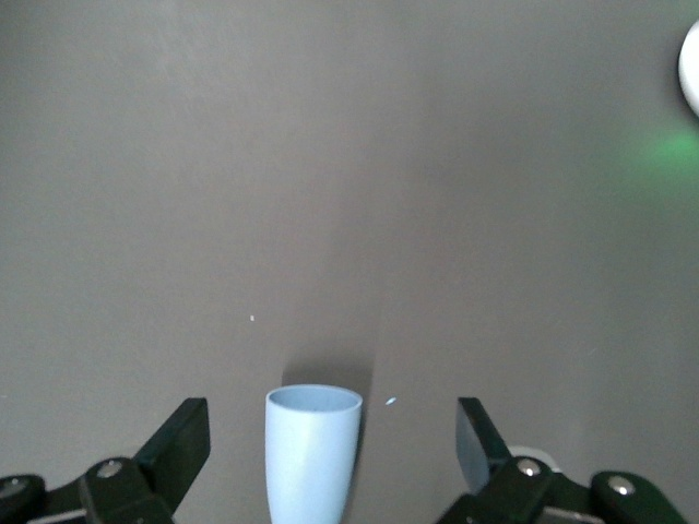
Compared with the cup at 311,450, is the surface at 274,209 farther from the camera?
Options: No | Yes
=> Yes
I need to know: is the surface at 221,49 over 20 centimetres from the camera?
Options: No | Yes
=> Yes
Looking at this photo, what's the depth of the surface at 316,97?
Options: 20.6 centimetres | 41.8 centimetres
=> 41.8 centimetres
